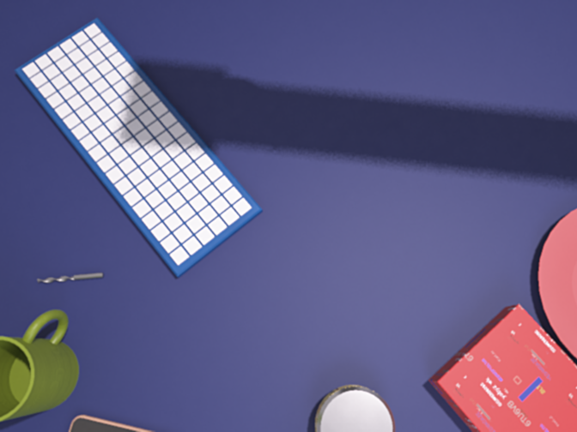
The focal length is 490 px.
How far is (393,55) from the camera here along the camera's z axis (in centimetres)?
68.4

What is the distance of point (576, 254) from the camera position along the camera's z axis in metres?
0.603

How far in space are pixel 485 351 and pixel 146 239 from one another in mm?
419

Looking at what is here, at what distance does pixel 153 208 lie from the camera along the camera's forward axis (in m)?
0.607

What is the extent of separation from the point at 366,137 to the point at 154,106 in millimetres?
278

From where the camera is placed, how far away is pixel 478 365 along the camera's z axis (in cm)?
53.8

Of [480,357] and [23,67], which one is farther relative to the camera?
[23,67]

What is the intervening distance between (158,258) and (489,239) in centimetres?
41.4

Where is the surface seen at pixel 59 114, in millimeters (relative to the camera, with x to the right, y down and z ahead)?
(-292, -130, 637)

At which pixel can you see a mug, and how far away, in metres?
[7,375], 0.559 metres

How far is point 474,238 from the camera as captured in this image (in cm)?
61.4

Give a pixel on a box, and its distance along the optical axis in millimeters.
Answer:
(522, 382), 533 millimeters

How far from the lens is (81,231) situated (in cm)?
61.4

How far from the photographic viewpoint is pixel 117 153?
623 mm

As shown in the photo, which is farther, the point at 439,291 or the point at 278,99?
the point at 278,99

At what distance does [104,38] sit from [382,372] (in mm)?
561

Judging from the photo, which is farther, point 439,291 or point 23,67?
point 23,67

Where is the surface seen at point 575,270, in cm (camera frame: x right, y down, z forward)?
(35.6, 6.8, 59.9)

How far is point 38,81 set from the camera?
649 millimetres
